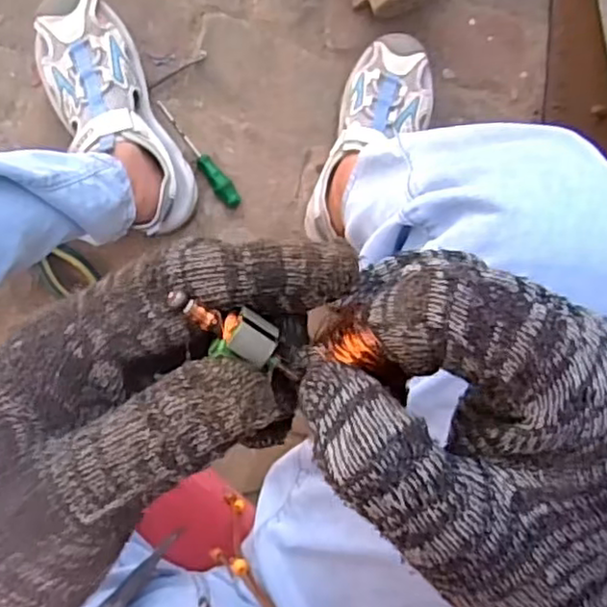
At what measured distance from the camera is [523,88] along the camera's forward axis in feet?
2.858

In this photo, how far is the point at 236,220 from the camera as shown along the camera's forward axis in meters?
0.799

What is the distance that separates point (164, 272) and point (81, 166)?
1.486 feet

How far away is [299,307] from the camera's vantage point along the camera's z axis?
0.180 meters

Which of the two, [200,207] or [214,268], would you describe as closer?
[214,268]

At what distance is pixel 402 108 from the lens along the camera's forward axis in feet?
2.474

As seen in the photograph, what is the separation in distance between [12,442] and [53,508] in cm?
2.1

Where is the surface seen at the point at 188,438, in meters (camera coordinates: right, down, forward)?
(-0.029, 0.033, 0.167)

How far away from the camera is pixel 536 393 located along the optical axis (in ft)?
0.538

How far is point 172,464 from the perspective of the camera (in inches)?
6.60

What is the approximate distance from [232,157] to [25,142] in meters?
0.237

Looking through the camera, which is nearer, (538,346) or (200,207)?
(538,346)

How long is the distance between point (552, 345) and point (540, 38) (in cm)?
82.2

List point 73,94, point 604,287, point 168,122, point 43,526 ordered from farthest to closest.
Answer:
point 168,122 → point 73,94 → point 604,287 → point 43,526

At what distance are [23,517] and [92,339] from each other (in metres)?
0.046

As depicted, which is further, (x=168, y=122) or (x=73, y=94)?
(x=168, y=122)

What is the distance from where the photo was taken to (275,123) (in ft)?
2.648

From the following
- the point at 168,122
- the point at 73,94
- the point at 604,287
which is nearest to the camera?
the point at 604,287

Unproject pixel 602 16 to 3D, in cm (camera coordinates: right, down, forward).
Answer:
(34.3, -33.0, 77.8)

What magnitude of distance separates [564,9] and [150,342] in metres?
0.858

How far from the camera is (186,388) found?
0.169 metres

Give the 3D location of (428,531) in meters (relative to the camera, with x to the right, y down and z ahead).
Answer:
(0.030, 0.054, 0.165)

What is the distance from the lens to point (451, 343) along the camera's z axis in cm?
16.5
